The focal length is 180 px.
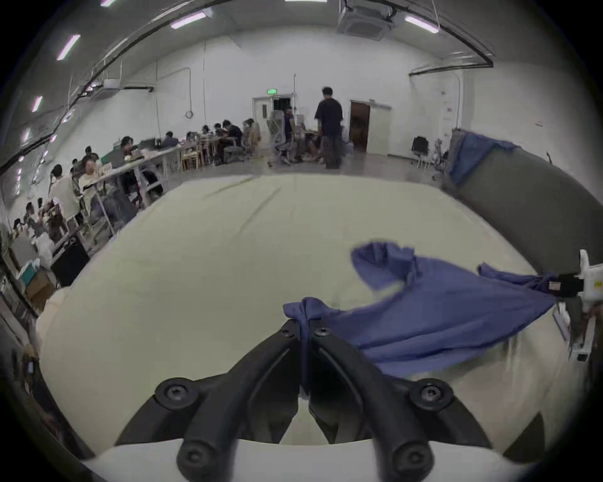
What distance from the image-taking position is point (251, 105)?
517.9cm

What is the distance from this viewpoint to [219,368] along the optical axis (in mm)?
225

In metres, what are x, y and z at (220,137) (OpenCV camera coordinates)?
(-2.085, -2.646, 3.767)

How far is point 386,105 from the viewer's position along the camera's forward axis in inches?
198.03

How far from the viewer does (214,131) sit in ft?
13.955

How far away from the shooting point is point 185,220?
2.042ft

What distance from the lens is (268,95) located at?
4.984 m

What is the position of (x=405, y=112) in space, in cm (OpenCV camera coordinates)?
(412.7, -513.8, 507.8)

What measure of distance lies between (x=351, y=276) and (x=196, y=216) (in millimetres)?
631

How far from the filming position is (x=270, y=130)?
3177 mm

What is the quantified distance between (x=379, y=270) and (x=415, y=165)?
23.029 feet

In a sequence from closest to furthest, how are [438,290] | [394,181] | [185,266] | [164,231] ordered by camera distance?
1. [438,290]
2. [185,266]
3. [164,231]
4. [394,181]

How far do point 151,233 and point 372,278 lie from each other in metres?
0.793

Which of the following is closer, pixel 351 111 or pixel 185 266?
pixel 185 266

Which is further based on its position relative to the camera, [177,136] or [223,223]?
[177,136]

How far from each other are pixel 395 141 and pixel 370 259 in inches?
304.53

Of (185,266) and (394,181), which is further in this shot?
(394,181)

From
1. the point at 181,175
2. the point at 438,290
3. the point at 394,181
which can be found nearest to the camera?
the point at 438,290

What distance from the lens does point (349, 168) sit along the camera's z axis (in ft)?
11.958

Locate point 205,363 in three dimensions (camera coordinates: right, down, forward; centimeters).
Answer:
(-16.3, 20.6, 22.8)

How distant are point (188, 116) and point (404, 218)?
8296 millimetres

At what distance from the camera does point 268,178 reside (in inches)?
41.33

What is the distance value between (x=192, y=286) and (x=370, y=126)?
296.39 inches
